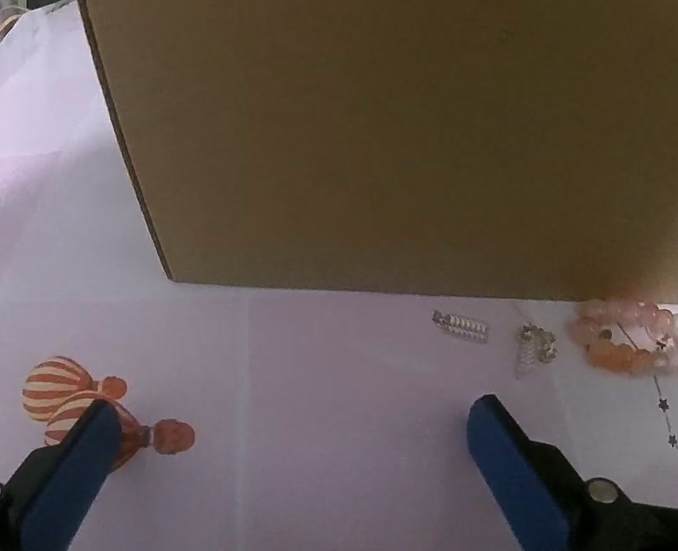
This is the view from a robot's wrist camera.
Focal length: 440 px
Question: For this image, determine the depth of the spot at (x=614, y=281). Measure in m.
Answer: about 0.141 m

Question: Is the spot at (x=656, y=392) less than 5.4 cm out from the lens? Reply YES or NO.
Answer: NO

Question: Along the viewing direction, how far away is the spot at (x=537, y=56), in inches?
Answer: about 3.1 in

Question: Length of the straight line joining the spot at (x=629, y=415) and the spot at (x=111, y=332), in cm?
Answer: about 17.7 cm

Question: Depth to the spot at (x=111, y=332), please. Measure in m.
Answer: about 0.126 m

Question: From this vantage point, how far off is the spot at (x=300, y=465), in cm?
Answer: about 10.8 cm

